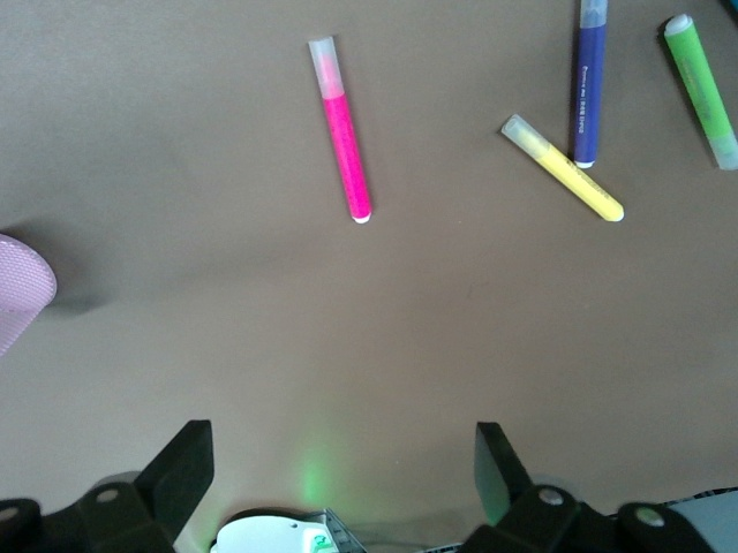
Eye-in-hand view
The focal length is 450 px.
Relative to the hand, does the pink marker at column 321, row 48 fall on the left or right?
Answer:
left
Test item: indicate whether the blue marker at column 593, row 20 is located left or right of the gripper.
Answer:
right
Distance the end effector must still advance to draw even with the pink cup at column 27, row 275, in inches?
Answer:
7.5 inches
In the left-right direction, how far is the pink cup at column 27, row 275 from the fingers, in inches?
Answer:
left by 10.4 inches
